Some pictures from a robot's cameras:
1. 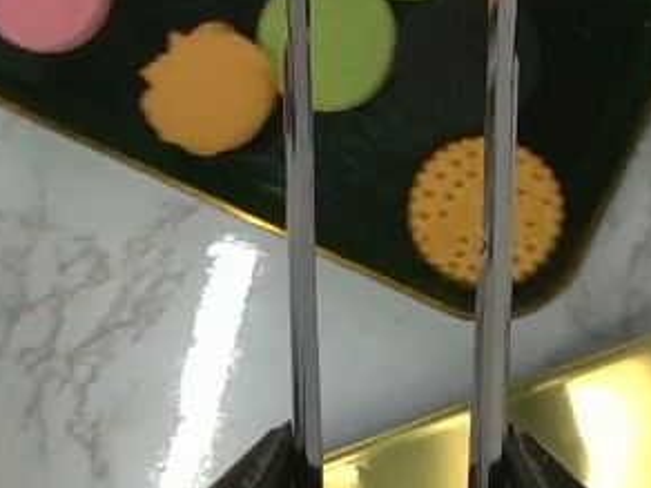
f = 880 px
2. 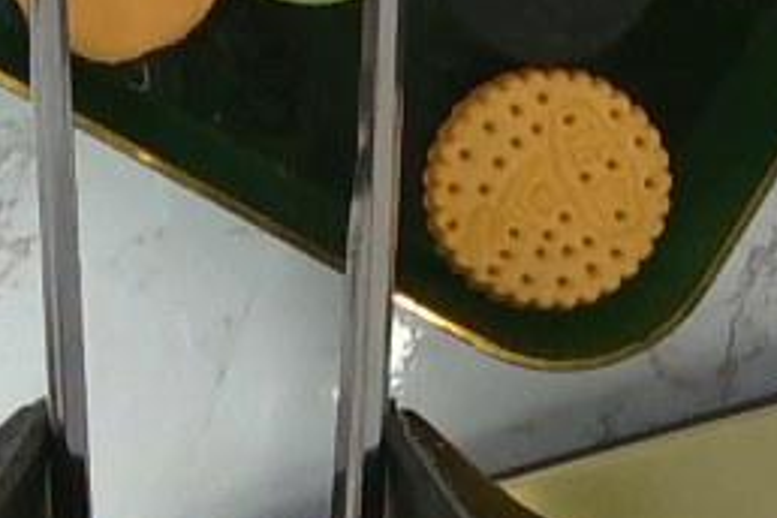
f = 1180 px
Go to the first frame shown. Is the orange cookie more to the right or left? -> Right
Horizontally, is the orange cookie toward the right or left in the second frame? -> Right
